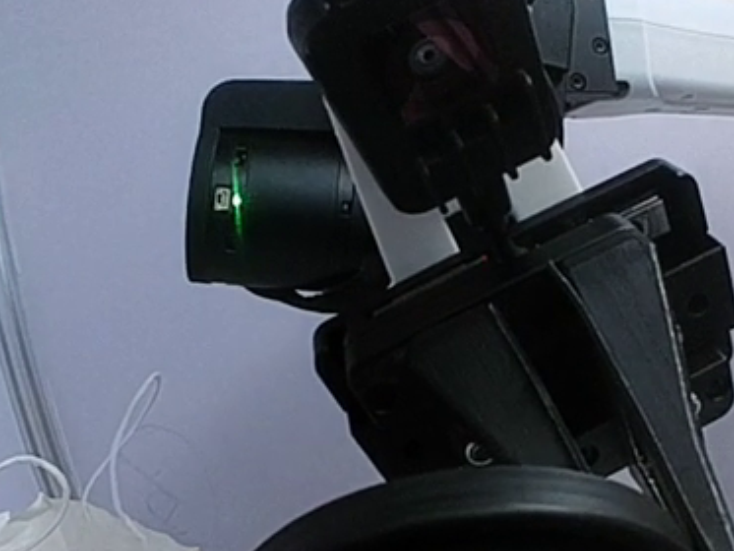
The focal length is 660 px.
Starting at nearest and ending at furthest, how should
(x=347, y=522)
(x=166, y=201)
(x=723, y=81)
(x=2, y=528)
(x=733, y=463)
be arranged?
(x=347, y=522) < (x=723, y=81) < (x=2, y=528) < (x=733, y=463) < (x=166, y=201)

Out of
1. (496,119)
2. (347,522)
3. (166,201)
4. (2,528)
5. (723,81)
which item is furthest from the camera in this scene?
(166,201)

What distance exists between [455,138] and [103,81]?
632 mm

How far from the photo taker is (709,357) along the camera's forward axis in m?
0.155

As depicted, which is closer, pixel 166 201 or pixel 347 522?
pixel 347 522

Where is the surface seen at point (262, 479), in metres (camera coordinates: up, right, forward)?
(-0.203, -0.108, 0.646)

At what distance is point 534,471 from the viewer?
8.4 centimetres

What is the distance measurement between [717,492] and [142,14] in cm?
67.4

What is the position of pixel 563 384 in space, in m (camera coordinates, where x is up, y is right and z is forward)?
(-0.023, 0.042, 0.136)

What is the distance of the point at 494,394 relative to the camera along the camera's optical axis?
124 millimetres

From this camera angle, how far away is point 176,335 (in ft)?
2.141

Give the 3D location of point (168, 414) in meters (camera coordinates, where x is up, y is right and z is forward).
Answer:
(-0.140, -0.211, 0.667)

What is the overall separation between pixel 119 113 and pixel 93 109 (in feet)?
0.117

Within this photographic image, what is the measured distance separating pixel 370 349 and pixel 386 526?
0.206 ft

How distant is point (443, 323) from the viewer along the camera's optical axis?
0.136 m

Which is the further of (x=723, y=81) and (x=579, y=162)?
(x=579, y=162)

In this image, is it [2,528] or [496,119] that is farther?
[2,528]

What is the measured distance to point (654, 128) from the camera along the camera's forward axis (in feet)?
1.681

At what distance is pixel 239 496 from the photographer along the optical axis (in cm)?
65.7

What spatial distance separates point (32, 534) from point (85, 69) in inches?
19.36

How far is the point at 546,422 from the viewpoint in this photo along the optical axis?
11.9 centimetres

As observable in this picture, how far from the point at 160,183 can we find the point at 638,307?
0.588 m

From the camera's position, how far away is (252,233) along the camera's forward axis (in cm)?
20.8
